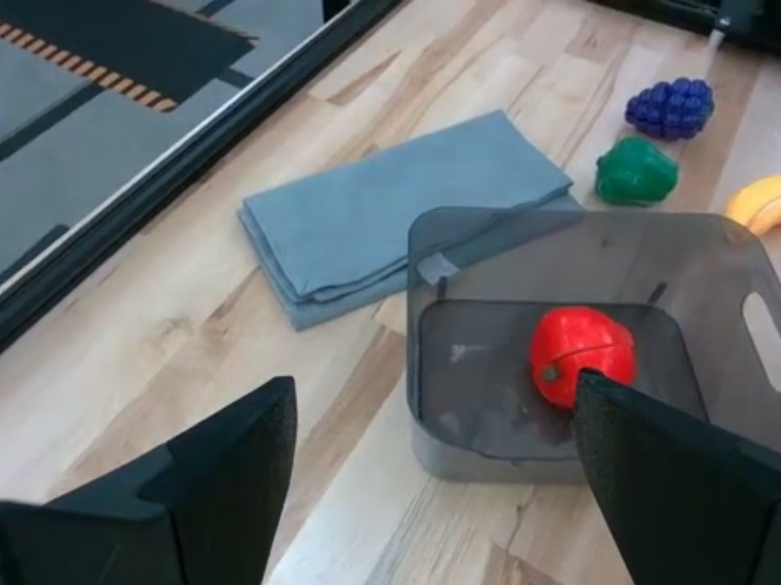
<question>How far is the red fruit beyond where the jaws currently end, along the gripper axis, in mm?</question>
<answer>roughly 170 mm</answer>
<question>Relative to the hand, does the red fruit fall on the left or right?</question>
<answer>right</answer>
